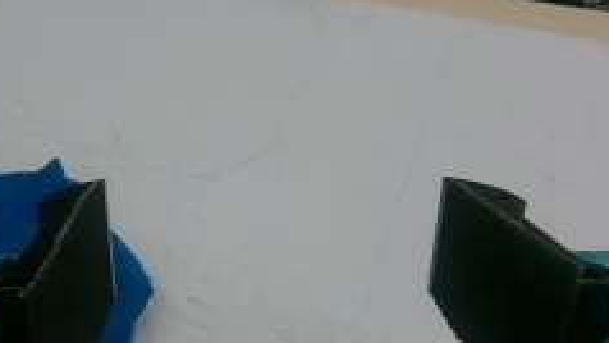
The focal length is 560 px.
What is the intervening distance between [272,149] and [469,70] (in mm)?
132

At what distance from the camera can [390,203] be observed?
260mm

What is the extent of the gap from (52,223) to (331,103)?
0.796 feet

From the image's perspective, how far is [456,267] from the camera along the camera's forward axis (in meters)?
0.106

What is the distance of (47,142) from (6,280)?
241mm

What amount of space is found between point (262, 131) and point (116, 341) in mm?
140

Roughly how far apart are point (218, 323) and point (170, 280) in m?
0.030

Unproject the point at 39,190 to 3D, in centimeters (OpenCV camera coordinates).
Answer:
(-12.4, 0.8, 24.7)

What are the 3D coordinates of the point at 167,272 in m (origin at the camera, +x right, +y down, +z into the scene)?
(-0.057, 0.042, 0.225)

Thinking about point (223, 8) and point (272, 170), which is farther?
point (223, 8)

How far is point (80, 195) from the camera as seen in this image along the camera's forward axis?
9.1 cm

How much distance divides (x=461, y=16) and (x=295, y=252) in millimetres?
233

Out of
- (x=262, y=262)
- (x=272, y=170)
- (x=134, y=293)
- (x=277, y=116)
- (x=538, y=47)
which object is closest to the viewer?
(x=134, y=293)

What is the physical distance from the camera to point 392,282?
227 millimetres

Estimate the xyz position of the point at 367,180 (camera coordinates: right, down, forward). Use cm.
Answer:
(2.8, 0.5, 27.1)

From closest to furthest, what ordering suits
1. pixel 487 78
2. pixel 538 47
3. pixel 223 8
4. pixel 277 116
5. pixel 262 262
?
pixel 262 262 → pixel 277 116 → pixel 487 78 → pixel 538 47 → pixel 223 8

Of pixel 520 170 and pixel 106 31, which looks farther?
pixel 106 31

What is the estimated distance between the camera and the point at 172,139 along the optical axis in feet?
0.946

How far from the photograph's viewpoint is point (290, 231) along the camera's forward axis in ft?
0.804

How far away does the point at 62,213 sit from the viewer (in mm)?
85

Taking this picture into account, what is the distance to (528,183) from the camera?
275mm

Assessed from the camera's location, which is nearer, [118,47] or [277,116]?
[277,116]

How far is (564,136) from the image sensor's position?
30.0cm
